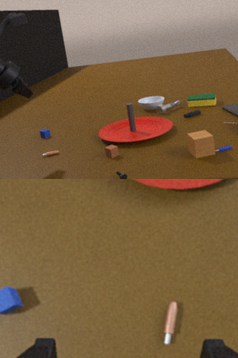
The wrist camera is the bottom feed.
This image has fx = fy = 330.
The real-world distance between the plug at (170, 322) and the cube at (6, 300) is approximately 6.5 in.
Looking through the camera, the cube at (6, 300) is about 12.8 in away.
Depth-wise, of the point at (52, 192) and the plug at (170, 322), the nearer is the plug at (170, 322).
